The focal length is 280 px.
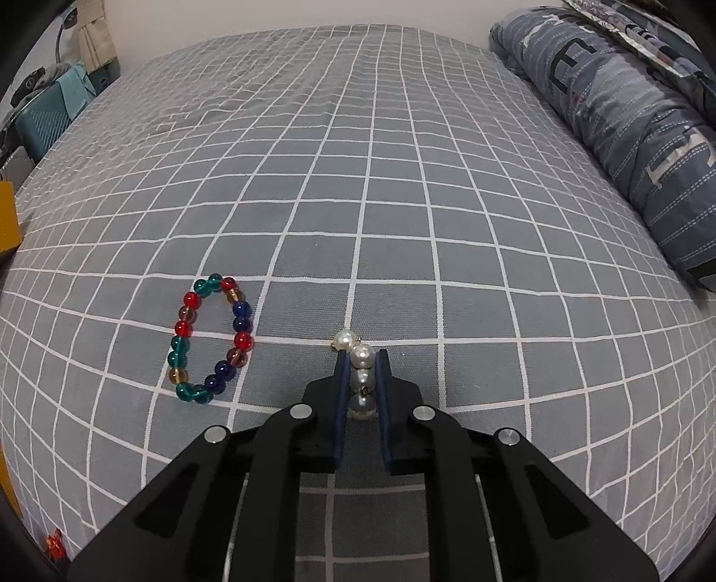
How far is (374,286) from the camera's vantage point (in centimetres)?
15.7

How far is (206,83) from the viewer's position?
394mm

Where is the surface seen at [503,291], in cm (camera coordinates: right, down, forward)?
(8.8, 0.0, 16.2)

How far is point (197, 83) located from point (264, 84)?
0.24 m

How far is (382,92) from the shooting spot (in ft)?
1.17

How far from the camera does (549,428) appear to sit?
114mm

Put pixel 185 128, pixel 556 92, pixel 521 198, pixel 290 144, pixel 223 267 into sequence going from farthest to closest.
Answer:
pixel 556 92 → pixel 185 128 → pixel 290 144 → pixel 521 198 → pixel 223 267

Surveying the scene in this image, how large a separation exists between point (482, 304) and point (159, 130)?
1.587ft

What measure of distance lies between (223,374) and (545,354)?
7.06 inches

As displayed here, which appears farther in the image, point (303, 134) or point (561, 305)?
point (303, 134)

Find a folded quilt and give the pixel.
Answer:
(627, 116)

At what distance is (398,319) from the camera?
0.479 feet

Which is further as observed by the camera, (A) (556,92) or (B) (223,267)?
(A) (556,92)

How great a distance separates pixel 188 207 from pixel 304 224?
10.8cm

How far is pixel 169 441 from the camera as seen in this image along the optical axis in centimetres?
9.7

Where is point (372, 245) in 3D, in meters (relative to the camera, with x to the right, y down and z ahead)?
(0.005, -0.030, 0.175)

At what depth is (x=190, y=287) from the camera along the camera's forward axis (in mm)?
147

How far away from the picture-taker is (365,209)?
0.637ft
